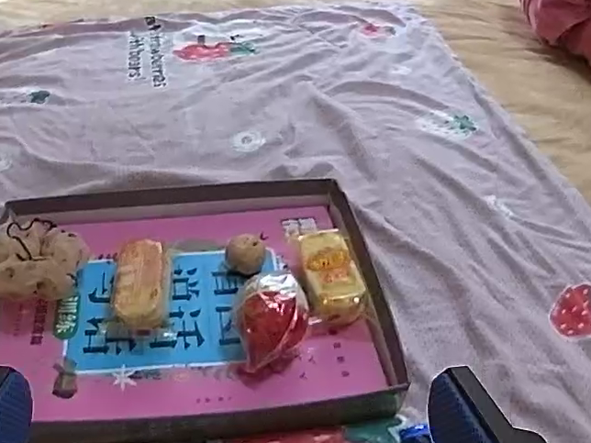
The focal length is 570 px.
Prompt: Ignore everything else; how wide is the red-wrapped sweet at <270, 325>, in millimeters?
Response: About 49 millimeters, judging by the image.

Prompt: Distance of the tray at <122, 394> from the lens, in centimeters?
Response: It's roughly 37.4 centimeters from the lens.

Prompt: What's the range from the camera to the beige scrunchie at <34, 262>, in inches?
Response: Maybe 15.4 inches.

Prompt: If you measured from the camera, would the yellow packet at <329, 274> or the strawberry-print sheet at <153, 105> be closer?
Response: The yellow packet is nearer the lens.

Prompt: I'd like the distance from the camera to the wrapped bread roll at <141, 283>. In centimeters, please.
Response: The depth is 41.6 centimeters.

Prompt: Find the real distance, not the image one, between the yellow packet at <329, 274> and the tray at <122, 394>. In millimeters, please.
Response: About 176 millimeters, straight-line.

